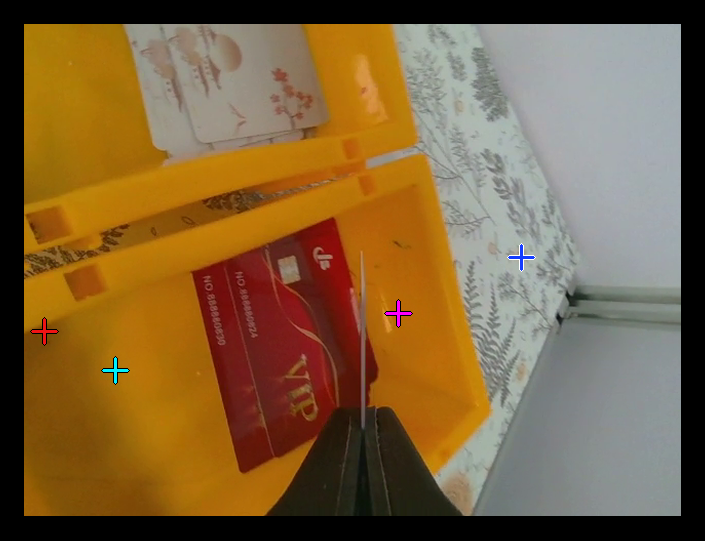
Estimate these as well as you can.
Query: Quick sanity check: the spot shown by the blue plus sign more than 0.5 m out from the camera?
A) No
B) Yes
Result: A
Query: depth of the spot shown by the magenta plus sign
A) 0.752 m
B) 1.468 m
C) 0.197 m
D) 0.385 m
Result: C
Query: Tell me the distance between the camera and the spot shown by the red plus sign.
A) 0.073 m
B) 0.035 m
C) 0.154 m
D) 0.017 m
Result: C
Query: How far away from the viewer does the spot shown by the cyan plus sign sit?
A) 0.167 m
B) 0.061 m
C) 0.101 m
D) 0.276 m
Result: A
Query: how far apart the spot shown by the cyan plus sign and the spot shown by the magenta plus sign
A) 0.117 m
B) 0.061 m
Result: A
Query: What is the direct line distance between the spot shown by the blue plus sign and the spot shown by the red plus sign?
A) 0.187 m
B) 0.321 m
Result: B
